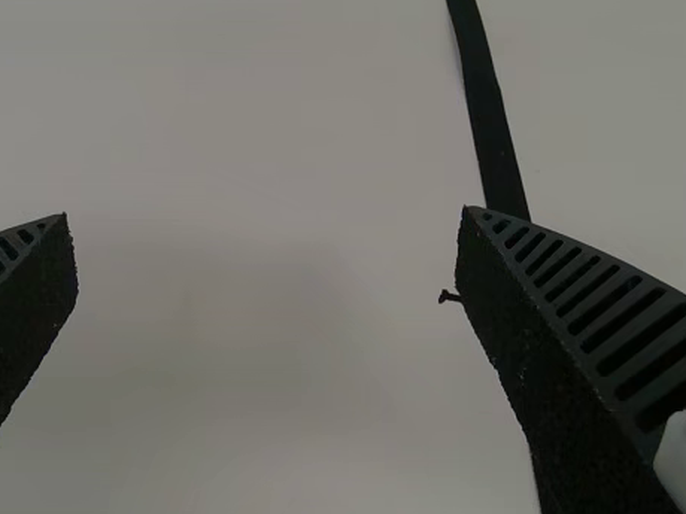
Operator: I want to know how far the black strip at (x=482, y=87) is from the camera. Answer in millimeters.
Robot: I'd estimate 411 millimeters.
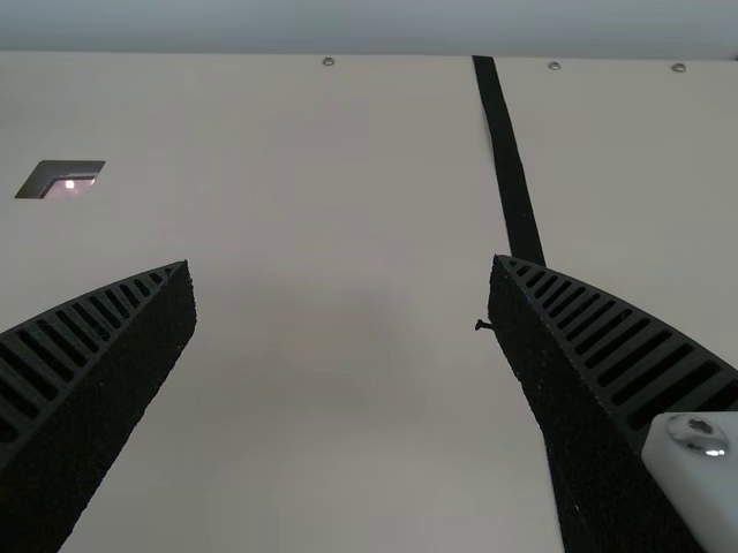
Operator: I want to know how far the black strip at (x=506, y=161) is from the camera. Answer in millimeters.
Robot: I'd estimate 409 millimeters.
